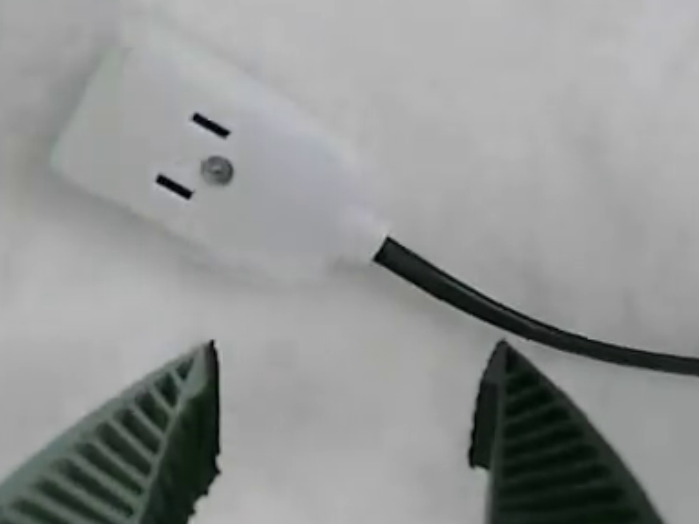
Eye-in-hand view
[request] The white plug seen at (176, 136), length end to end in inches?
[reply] I'd guess 2.1in.
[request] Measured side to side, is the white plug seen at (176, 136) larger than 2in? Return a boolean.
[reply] False
